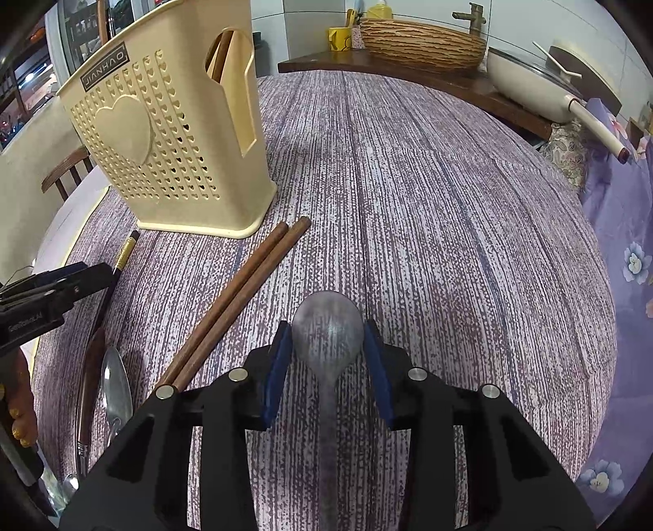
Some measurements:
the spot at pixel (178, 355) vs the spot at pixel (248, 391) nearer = the spot at pixel (248, 391)
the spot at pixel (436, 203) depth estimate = 0.180 metres
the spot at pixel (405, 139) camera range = 0.239 metres
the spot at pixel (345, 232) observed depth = 0.166 metres
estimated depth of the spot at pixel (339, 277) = 0.147 metres
